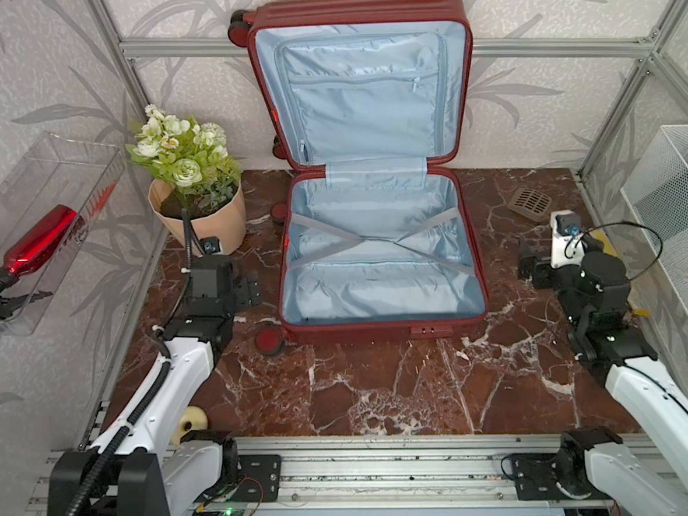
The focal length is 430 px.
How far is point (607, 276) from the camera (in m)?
0.584
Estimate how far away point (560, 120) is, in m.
1.153
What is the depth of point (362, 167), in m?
1.102
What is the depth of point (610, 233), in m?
1.156
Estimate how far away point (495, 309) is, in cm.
97.1
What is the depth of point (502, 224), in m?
1.120
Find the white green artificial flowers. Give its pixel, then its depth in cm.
(210, 172), 98.0 cm
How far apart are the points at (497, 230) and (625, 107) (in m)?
0.440
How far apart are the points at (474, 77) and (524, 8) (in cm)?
18.5
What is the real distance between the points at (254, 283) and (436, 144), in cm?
54.3
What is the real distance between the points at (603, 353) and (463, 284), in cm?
38.6
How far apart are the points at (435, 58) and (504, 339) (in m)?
0.606
